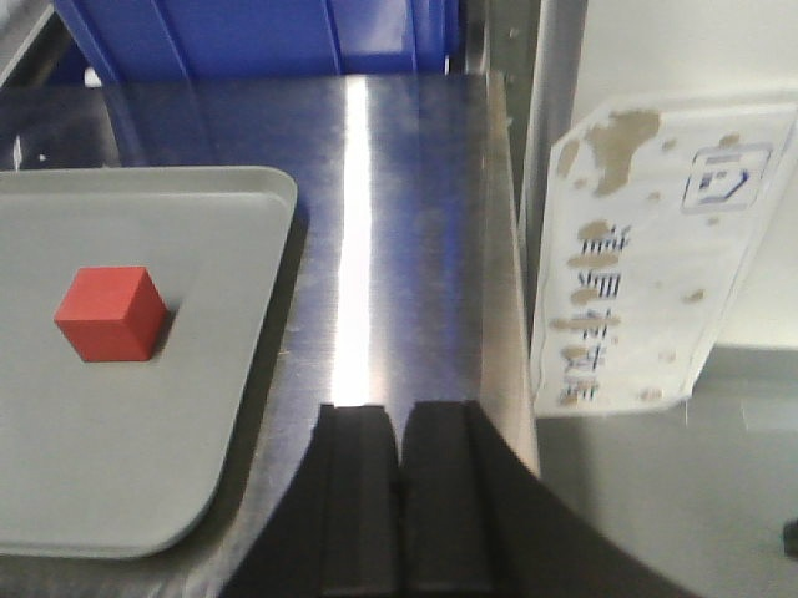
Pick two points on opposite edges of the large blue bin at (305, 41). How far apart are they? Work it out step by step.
Actual size ~ 30.8 cm
Opposite edges: (76, 41), (455, 41)
Size in the image = 455 - 76 = 379 px
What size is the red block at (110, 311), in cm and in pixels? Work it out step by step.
Actual size ~ 4.7 cm
Opposite edges: (110, 267), (110, 360)
Size in the image = 360 - 267 = 93 px
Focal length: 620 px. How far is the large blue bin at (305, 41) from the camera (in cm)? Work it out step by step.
Depth = focal length * actual size / size in the image = 620 * 30.8 / 379 = 50.4 cm
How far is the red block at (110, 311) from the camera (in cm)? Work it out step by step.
Depth = focal length * actual size / size in the image = 620 * 4.7 / 93 = 31.3 cm
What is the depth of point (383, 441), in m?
0.099
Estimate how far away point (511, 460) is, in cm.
9.2
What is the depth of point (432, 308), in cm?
33.3
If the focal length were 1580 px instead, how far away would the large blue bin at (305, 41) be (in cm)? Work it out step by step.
Depth = focal length * actual size / size in the image = 1580 * 30.8 / 379 = 128.4 cm
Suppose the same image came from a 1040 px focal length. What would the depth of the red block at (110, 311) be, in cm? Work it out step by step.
Depth = focal length * actual size / size in the image = 1040 * 4.7 / 93 = 52.6 cm
